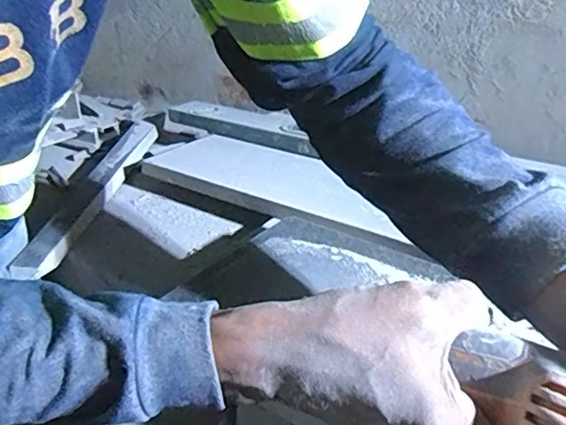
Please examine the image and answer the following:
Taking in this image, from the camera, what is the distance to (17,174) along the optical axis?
309 millimetres

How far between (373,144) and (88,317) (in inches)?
7.84

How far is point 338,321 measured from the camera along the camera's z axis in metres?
0.27

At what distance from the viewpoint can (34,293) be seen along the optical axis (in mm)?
302

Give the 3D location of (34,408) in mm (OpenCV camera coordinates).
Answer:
(-125, 99, 275)

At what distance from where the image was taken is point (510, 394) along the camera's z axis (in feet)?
0.86

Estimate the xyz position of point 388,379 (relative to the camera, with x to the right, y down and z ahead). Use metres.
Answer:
(0.047, 0.075, 0.258)

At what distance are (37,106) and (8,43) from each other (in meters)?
0.04

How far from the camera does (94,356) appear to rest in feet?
0.88

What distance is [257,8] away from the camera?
1.052 feet

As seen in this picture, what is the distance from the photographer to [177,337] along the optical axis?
0.27 metres

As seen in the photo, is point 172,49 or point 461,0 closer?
point 461,0

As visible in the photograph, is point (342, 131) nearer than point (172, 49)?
Yes

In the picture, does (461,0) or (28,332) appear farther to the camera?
(461,0)

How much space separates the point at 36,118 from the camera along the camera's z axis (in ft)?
0.94

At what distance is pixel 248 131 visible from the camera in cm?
77.8

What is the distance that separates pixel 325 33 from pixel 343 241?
230 mm

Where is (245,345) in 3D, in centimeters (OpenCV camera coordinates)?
(-1.8, 6.3, 26.6)

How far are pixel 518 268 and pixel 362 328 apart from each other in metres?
0.09

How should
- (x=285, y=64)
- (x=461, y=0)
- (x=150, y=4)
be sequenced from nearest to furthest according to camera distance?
(x=285, y=64), (x=461, y=0), (x=150, y=4)

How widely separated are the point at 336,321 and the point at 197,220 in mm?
416

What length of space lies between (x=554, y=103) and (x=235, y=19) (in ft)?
1.68

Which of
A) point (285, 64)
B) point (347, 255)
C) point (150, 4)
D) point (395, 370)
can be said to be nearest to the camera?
point (395, 370)
